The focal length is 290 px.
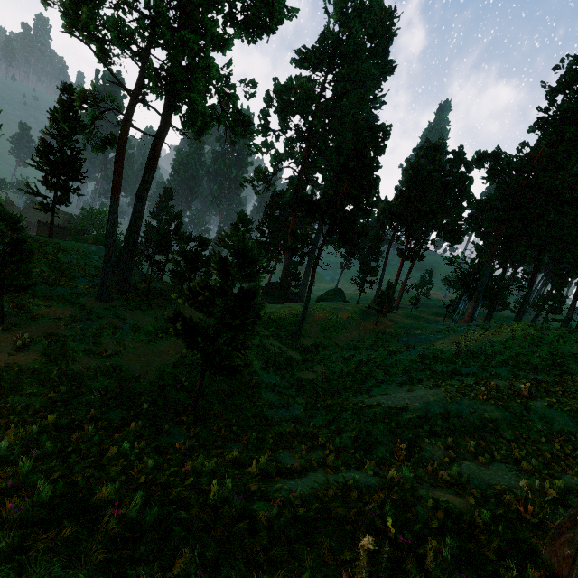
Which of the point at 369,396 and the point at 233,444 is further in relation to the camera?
the point at 369,396

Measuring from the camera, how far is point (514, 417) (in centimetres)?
1341

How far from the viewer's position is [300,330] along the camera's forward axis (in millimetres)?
32719

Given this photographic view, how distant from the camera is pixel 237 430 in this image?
13.3 metres

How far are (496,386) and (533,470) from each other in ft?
26.5

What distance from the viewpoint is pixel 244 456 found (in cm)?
945

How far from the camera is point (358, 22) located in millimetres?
50125

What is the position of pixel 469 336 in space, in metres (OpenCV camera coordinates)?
(18.10, 4.76, 29.03)

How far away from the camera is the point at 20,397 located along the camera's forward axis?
10969mm

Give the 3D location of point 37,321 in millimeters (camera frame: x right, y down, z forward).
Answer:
(-14442, 1841, 16594)

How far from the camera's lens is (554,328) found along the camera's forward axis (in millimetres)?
26703

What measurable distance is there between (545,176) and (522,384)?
34.0 m

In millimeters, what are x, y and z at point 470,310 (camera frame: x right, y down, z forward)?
(24263, 2830, 38531)

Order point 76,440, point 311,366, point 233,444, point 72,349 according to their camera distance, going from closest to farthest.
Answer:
1. point 76,440
2. point 233,444
3. point 72,349
4. point 311,366

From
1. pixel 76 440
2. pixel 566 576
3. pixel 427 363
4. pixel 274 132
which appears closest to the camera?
pixel 566 576

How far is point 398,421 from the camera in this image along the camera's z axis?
44.5 feet

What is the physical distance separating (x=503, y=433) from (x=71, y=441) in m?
16.1

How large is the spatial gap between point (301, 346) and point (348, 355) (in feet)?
16.9

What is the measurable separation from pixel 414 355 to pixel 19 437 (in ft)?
83.1

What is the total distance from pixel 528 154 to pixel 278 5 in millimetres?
37699

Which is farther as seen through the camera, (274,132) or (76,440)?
(274,132)

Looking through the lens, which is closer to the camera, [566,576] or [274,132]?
[566,576]

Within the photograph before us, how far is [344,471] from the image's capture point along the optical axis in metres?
8.63
